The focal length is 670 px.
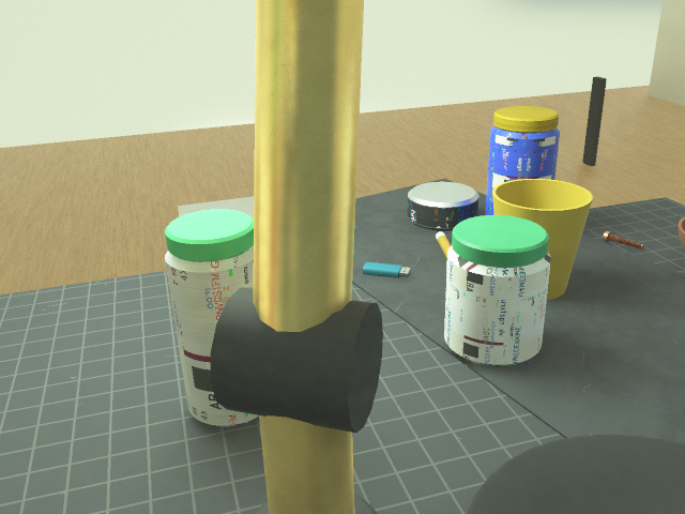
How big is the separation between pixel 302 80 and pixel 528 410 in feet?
1.059

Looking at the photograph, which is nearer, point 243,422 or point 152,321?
point 243,422

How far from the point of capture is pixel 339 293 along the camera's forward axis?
0.902ft

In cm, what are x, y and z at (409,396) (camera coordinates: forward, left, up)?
(49.7, -5.0, -10.4)

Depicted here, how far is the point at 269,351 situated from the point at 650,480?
0.263m

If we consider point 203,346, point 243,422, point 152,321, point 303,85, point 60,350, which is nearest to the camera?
point 303,85

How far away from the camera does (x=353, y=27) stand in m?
0.255

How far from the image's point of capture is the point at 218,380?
0.279 meters

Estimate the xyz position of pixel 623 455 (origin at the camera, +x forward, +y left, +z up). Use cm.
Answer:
(40.6, -17.1, -12.1)

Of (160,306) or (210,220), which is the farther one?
(160,306)

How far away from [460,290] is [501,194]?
16.7 cm

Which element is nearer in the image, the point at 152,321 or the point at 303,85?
the point at 303,85

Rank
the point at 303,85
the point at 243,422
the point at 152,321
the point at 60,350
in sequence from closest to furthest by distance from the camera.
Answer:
the point at 303,85 < the point at 243,422 < the point at 60,350 < the point at 152,321

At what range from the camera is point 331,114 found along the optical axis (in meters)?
0.255

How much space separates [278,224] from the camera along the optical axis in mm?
264

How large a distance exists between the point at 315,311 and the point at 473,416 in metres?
0.246

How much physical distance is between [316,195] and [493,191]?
0.393 metres

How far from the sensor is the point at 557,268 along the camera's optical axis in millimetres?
604

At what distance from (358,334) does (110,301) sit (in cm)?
44.8

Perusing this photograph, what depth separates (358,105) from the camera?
0.267 meters

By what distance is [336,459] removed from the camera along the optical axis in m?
0.300

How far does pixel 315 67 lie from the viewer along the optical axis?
25.0 centimetres

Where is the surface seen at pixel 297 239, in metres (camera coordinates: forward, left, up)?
(0.263, 0.018, 0.007)
